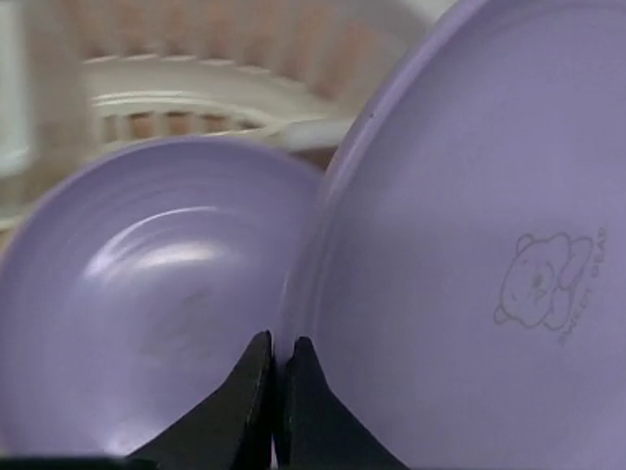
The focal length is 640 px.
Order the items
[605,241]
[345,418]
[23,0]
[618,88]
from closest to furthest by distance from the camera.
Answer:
1. [345,418]
2. [618,88]
3. [605,241]
4. [23,0]

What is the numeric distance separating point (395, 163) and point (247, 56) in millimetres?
222

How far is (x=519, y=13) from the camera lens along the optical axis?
0.143 metres

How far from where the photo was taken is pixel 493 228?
6.77 inches

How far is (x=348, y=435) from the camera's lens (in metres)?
0.086

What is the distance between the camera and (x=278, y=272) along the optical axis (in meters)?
0.312

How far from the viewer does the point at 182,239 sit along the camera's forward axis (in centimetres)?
30.7

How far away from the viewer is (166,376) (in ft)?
1.009

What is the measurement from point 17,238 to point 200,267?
8.3cm

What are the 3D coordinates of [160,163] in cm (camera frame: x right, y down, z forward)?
(-7.0, -3.2, 29.3)

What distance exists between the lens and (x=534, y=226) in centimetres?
17.8

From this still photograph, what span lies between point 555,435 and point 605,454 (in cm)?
2.4

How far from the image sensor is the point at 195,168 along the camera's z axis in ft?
0.971

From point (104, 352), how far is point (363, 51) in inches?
7.33

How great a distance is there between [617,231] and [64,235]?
0.228 metres

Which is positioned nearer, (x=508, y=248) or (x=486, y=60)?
(x=486, y=60)

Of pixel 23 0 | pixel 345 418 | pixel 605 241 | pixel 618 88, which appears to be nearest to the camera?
pixel 345 418

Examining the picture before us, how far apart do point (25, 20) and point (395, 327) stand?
226mm

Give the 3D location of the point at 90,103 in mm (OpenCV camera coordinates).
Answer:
(-128, -75, 368)

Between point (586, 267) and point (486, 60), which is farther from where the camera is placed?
point (586, 267)

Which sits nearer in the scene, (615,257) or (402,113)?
(402,113)

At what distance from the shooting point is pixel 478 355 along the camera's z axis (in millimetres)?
186

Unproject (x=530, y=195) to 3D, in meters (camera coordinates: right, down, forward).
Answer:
(0.059, -0.010, 0.174)
